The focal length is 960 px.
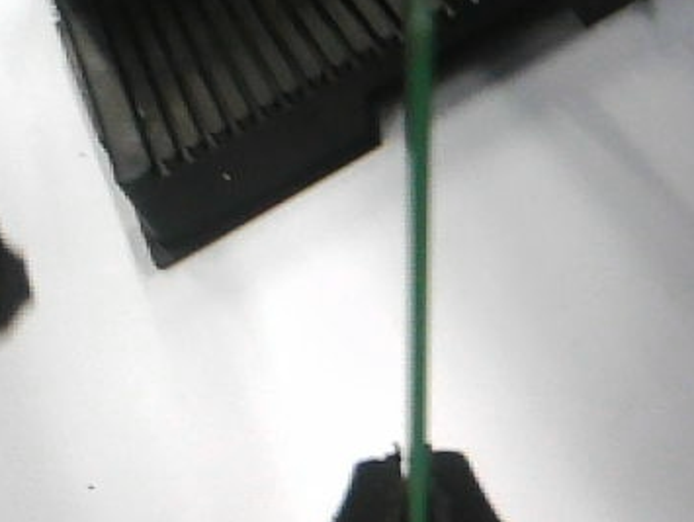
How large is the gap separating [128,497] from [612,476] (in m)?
0.15

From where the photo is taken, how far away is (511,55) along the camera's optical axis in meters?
0.35

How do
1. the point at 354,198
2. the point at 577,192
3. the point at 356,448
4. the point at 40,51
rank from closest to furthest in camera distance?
the point at 356,448
the point at 577,192
the point at 354,198
the point at 40,51

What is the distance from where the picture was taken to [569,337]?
0.943 ft

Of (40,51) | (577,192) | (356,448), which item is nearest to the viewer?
(356,448)

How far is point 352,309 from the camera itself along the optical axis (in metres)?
0.32

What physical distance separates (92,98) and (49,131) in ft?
0.18

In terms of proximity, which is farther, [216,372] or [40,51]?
[40,51]

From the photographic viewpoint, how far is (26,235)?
37.9 centimetres

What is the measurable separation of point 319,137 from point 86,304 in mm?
103

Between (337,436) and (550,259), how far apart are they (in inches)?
3.44

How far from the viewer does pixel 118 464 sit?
0.31 m

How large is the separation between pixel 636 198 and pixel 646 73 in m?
0.05

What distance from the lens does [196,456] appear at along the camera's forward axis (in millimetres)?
306

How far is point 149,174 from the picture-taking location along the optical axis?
1.072 feet

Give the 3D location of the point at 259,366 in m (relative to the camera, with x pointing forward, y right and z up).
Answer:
(0.316, -0.029, -0.035)

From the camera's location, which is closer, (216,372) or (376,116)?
(216,372)

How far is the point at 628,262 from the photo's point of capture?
0.29 m

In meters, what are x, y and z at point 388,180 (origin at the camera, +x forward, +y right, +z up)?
(0.341, 0.015, 0.028)

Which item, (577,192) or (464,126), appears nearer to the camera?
(577,192)

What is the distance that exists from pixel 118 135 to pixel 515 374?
16.1cm

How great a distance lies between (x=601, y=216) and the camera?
0.31m

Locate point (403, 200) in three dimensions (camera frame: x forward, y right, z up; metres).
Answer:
(0.334, 0.020, 0.021)
